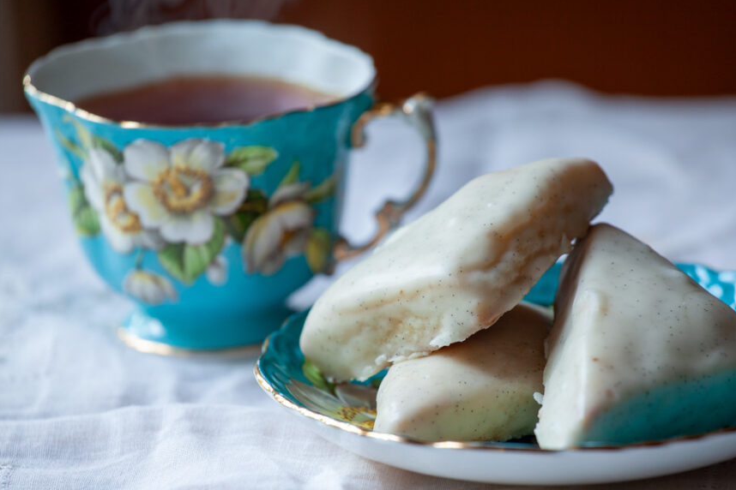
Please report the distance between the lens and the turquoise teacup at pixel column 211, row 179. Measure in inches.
13.6 inches
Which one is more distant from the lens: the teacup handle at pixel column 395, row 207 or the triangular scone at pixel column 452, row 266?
the teacup handle
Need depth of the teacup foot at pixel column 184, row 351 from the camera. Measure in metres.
0.363 metres
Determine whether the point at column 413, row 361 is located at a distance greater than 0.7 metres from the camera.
no
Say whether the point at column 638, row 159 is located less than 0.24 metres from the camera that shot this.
no
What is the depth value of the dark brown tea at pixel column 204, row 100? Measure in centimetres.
39.7 centimetres
